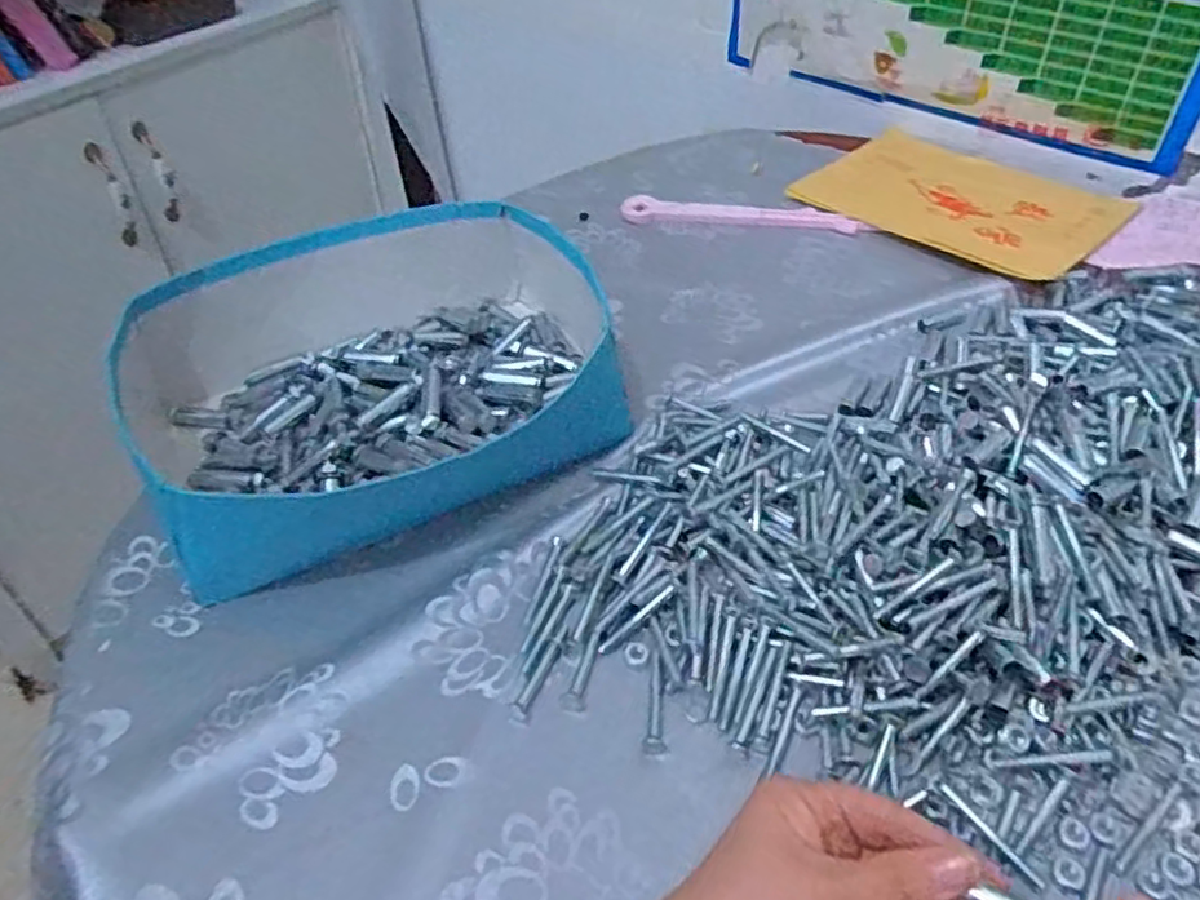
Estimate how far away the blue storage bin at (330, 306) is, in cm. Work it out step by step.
Edges: (132, 466), (599, 282)
Physical size ≈ 33.8 cm
Apparent size = √((599 - 132)² + (466 - 282)²) = 502 px
Focal length ≈ 860 px
Depth = focal length · physical size / apparent size = 860 · 33.8 / 502 = 57.9 cm
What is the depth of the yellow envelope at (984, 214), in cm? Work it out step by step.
Edges: (788, 188), (1136, 210)
Physical size ≈ 32.3 cm
Apparent size = √((1136 - 788)² + (210 - 188)²) = 349 px
Depth = focal length · physical size / apparent size = 860 · 32.3 / 349 = 79.6 cm
